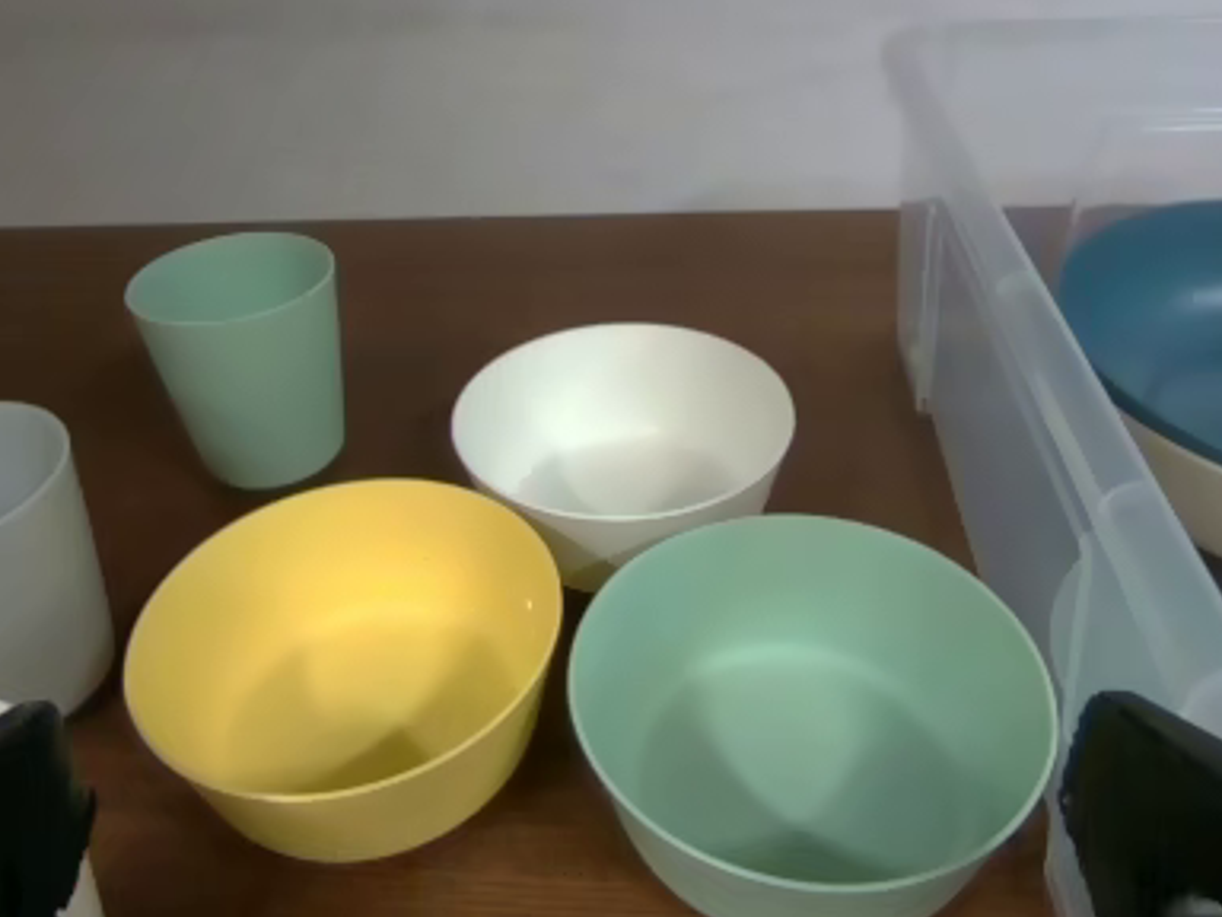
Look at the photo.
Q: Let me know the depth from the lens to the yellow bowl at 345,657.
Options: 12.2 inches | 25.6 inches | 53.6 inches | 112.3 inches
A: 12.2 inches
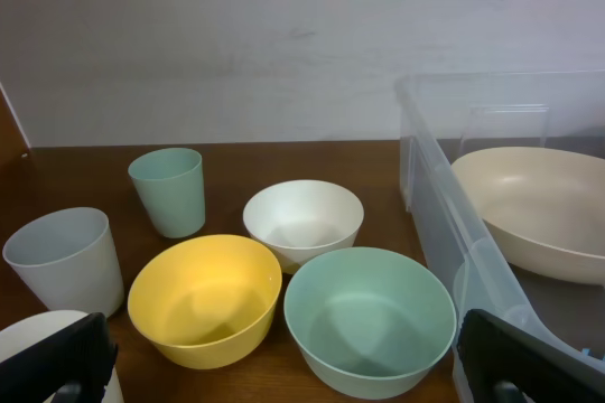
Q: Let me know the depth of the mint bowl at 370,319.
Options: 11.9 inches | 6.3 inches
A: 11.9 inches
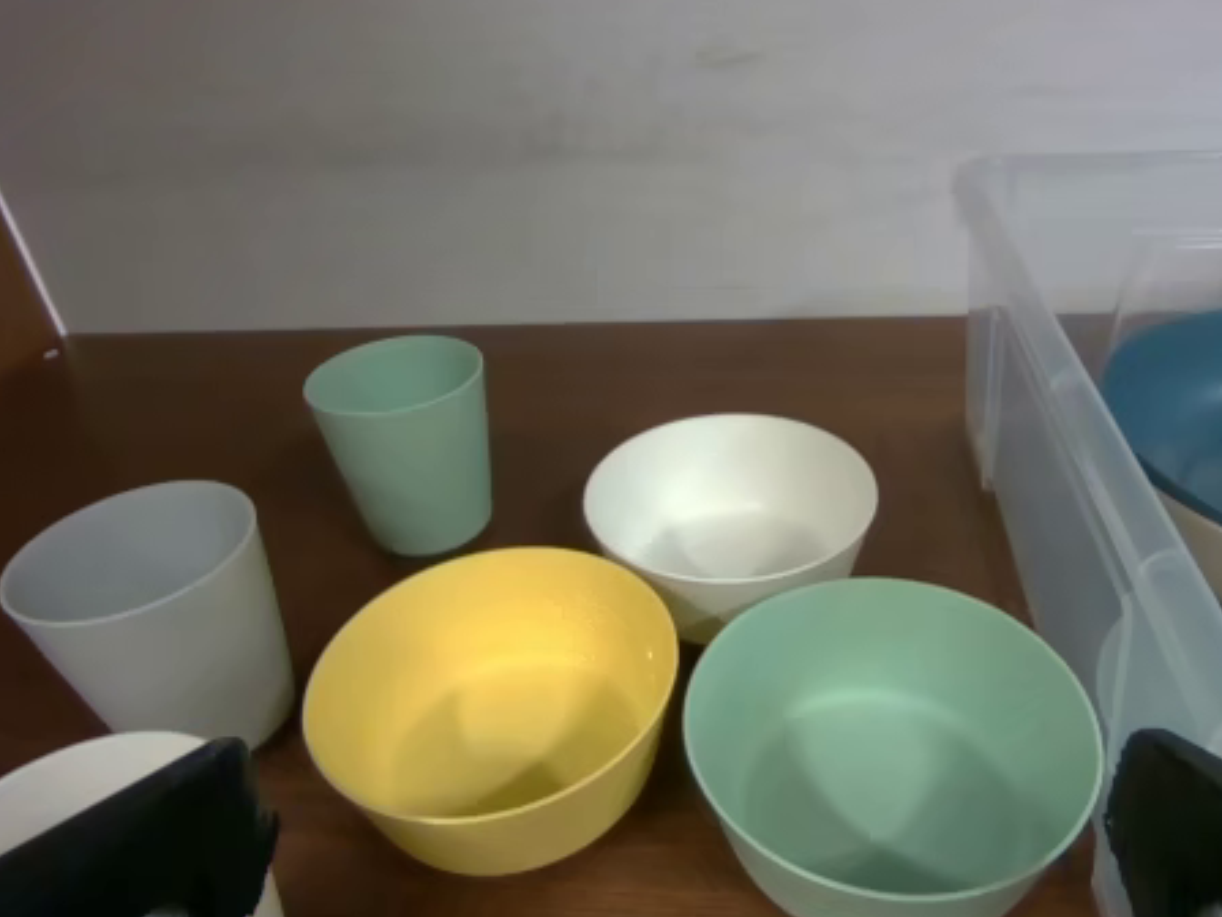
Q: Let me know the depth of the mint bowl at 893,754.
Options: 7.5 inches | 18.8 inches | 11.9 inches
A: 11.9 inches
